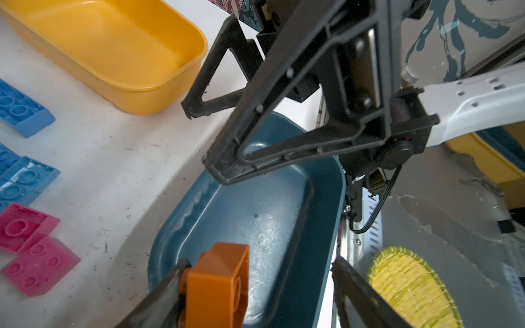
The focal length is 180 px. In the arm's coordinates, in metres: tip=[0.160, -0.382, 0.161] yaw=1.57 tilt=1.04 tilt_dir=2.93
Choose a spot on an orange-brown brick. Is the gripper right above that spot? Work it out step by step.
Orange-brown brick: at (215, 286)
Spot straight below the gripper: (256, 267)
Gap right in the image ~ -0.024 m
Gap up in the image ~ -0.007 m
Image right, in the arm's axes = (cos(yaw), sin(yaw)) = (cos(1.57), sin(1.57)) = (0.001, 1.000)
Image up, in the arm's axes = (-sin(yaw), cos(yaw)) = (-1.000, 0.001)
Move = gap right * image right + gap up * image up = -0.024 * (0.001, 1.000) + (-0.007) * (-1.000, 0.001) = (0.007, -0.024) m
Target = tip + move = (0.160, -0.382) + (0.007, -0.024) = (0.167, -0.406) m
Length of the move = sqrt(0.007**2 + (-0.024)**2) = 0.025 m
Lined up (within 0.02 m)? 0.025 >= 0.02, so no
